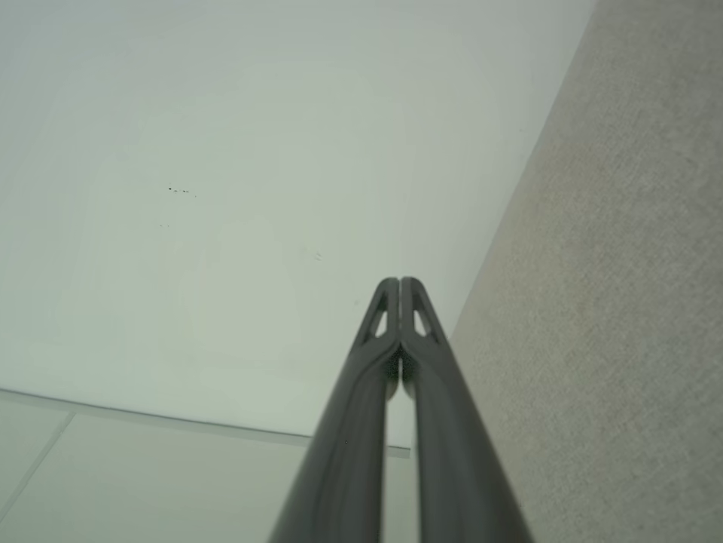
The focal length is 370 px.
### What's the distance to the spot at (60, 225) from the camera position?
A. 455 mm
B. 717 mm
B.

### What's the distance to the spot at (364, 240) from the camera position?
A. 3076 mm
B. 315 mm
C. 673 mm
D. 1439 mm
C.

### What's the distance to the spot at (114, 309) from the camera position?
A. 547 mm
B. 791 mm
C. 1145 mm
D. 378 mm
B.

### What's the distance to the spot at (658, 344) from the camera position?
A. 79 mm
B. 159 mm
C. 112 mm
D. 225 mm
B.

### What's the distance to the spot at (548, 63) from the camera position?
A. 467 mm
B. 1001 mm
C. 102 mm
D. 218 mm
A.

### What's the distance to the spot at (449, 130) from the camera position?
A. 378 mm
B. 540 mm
B.

